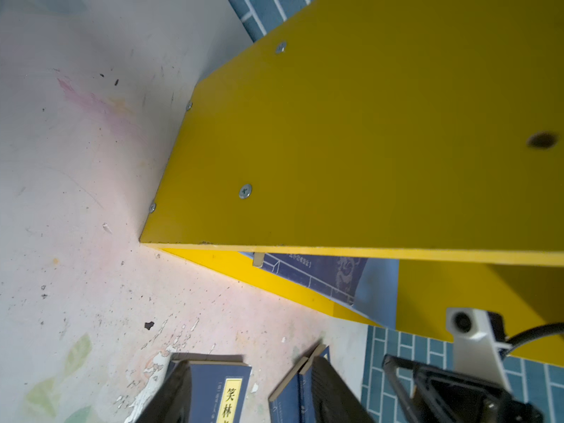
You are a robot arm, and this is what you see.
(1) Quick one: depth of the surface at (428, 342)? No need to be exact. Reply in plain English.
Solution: The surface at (428, 342) sits about 0.81m away.
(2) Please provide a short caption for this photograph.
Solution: Yellow shelf unit and blue books on a stained white surface
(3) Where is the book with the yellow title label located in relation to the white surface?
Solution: The book with the yellow title label is on the white surface.
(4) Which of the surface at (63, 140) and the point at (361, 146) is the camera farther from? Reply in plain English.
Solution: The surface at (63, 140) is the more distant one.
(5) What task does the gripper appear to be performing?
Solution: Apparently picking up or arranging books
